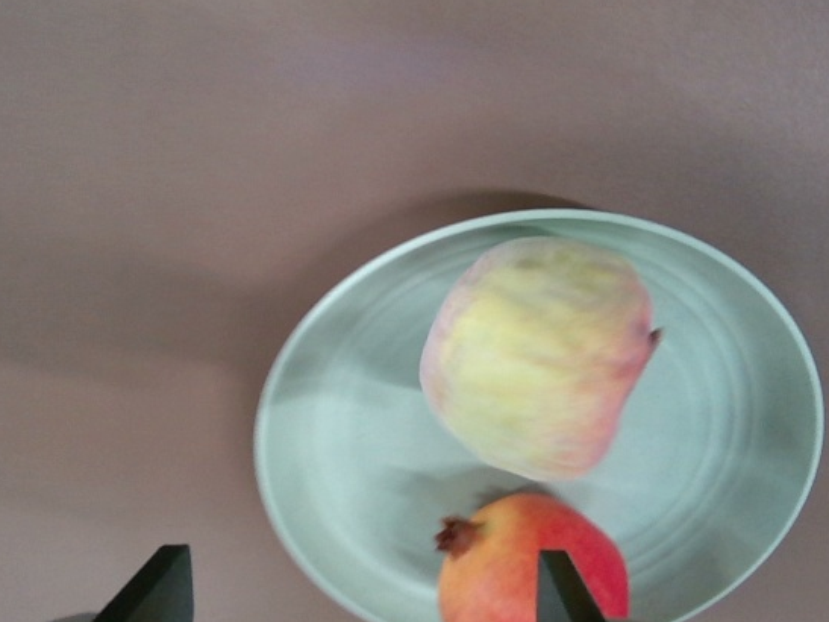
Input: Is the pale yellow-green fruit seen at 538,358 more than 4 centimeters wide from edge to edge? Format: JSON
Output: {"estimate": true}
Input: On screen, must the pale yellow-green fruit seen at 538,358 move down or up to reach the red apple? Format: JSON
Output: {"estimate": "down"}
